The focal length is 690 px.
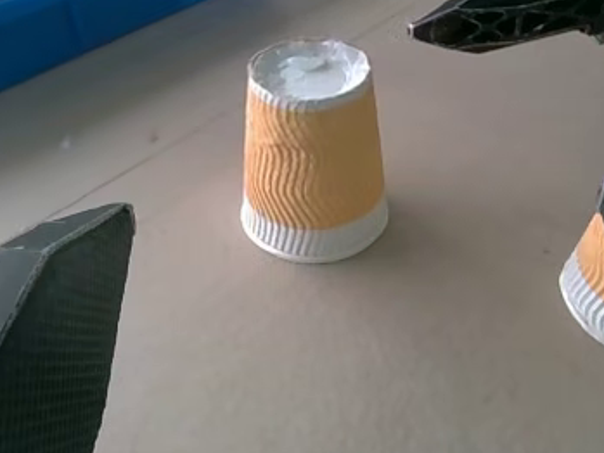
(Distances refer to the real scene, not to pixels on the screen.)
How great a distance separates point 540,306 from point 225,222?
0.153 metres

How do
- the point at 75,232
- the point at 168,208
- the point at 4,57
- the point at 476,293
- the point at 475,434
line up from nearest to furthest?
the point at 75,232
the point at 475,434
the point at 476,293
the point at 168,208
the point at 4,57

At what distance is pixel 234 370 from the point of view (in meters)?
0.279

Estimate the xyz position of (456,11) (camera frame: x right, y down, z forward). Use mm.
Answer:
(59, -83, 257)

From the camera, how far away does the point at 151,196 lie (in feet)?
1.173

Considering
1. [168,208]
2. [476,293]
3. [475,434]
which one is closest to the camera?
[475,434]

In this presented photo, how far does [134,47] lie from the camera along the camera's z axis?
1.515 feet

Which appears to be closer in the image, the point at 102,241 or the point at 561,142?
the point at 102,241

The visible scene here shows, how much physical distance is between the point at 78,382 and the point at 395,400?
0.668ft

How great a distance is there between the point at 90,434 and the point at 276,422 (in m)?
0.186

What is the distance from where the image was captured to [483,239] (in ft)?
1.075

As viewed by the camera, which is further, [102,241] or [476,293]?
[476,293]

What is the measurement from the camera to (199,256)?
32.5 cm

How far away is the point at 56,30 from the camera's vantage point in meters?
0.422

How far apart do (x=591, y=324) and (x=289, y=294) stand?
127 mm

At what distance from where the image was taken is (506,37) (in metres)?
0.266

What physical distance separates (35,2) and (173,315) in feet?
0.717

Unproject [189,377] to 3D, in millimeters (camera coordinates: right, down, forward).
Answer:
(-45, 60, 277)

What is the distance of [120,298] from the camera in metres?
0.095

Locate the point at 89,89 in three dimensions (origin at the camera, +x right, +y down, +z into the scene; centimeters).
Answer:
(-13.5, -8.7, 42.8)

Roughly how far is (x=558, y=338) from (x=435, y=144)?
0.444 feet

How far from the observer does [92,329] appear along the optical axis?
8.3cm
